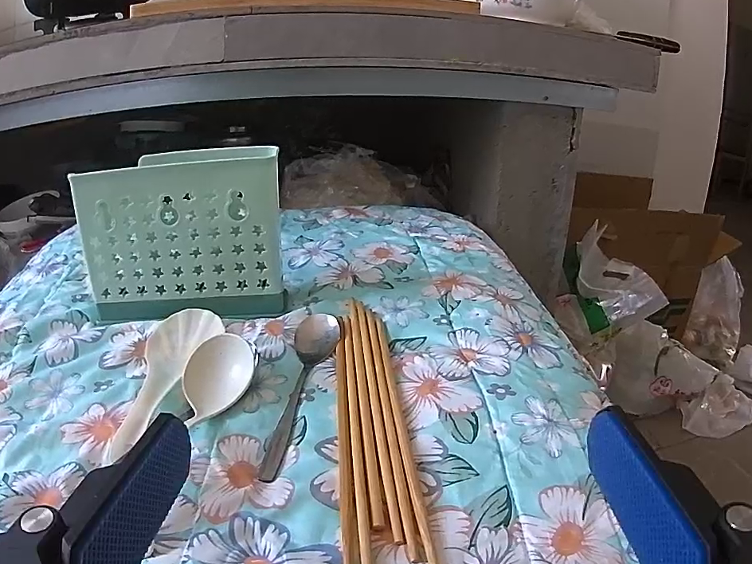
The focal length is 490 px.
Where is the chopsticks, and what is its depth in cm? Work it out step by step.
Pixel: (375, 440)
Opposite edges: (336, 456), (412, 438)
Apparent size = sqrt((412 - 336)^2 + (456 - 438)^2) = 78 px
Real size ≈ 4.6 cm
Depth = focal length * real size / apparent size = 490 * 4.6 / 78 = 28.9 cm
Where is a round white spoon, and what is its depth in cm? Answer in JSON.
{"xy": [220, 365], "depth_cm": 32.9}
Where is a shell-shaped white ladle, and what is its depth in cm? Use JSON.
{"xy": [152, 377], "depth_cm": 32.9}
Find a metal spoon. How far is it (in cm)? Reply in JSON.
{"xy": [309, 356], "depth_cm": 36.5}
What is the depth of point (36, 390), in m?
0.300
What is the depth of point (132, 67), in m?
0.495
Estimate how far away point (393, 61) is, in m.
0.551
